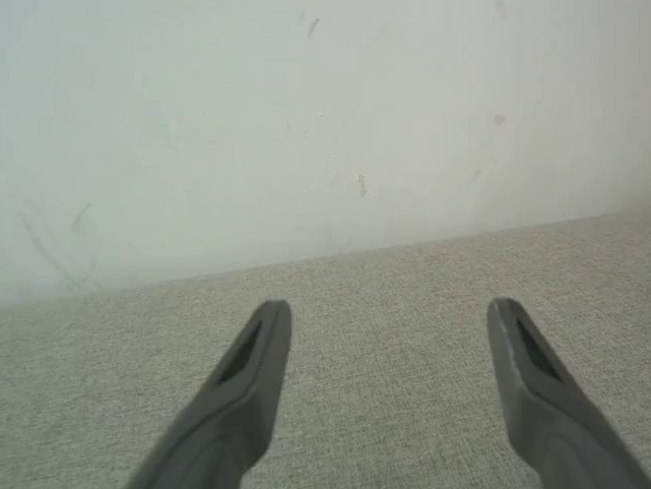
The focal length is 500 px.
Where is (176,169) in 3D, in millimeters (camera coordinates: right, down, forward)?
(-116, -60, 419)

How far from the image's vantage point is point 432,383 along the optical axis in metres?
0.20

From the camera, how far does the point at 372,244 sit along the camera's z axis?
47.2 centimetres

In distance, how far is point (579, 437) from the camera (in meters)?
0.06

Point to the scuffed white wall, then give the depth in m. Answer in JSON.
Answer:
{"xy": [168, 71], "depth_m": 0.381}

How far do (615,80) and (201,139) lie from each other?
0.36 metres

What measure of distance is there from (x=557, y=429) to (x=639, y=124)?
0.48 meters

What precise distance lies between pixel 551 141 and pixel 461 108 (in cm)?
9.9

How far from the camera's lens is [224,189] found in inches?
16.98

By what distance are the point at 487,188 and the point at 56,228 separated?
14.42 inches

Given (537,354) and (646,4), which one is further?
(646,4)

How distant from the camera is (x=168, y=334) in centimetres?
26.7

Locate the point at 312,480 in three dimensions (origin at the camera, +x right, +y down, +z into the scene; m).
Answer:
(-0.004, 0.079, 0.172)

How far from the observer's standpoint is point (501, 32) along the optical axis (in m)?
0.39

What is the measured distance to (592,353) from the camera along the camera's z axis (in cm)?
20.0

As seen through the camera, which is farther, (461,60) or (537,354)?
(461,60)

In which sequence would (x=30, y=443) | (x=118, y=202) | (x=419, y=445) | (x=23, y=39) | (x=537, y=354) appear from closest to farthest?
(x=537, y=354), (x=419, y=445), (x=30, y=443), (x=23, y=39), (x=118, y=202)

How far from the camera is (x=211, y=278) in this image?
316 millimetres
